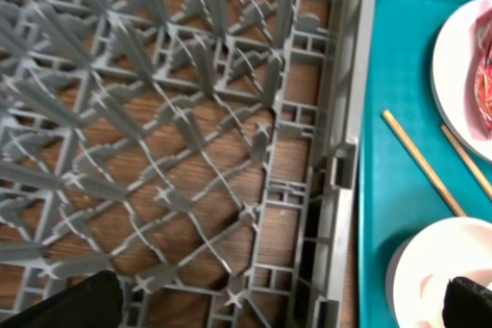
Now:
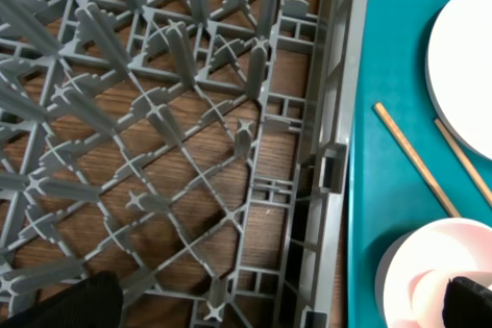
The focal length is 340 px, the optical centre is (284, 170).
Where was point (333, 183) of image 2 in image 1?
[343, 181]
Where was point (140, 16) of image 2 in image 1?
[165, 32]
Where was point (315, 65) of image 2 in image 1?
[326, 75]
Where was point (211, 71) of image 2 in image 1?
[229, 81]
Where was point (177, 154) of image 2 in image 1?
[198, 159]
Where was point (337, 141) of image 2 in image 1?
[347, 141]
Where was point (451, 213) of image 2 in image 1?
[458, 214]
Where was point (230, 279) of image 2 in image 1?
[247, 275]
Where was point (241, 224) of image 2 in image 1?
[257, 223]
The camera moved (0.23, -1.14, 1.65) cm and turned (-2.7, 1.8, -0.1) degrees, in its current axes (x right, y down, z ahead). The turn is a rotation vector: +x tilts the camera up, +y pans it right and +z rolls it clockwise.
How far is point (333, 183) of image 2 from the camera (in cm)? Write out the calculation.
In image 1: (343, 181)
Lens distortion: small
Corrected for the turn = (343, 181) rotated by (2.7, -1.8, 0.1) degrees = (332, 165)
Shift in y = 165 - 183 = -18 px
Pixels from centre = 165 - 170 = -5 px
Depth = (focal length × move down - pixels from centre × move ahead) / shift = (340 × (-1.14) - (-5) × 1.65) / (-18) = (-387.6 - (-8.25)) / (-18) = -379.35 / (-18) = 21.1 cm
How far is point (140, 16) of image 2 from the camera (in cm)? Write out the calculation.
In image 1: (165, 32)
Lens distortion: small
Corrected for the turn = (165, 32) rotated by (2.7, -1.8, 0.1) degrees = (151, 11)
Shift in x = 151 - 140 = 11 px
Pixels from centre = 151 - 284 = -133 px
Depth = (focal length × move right - pixels from centre × move ahead) / shift = (340 × 0.23 - (-133) × 1.65) / 11 = (78.2 - (-219.45)) / 11 = 297.65 / 11 = 27.1 cm
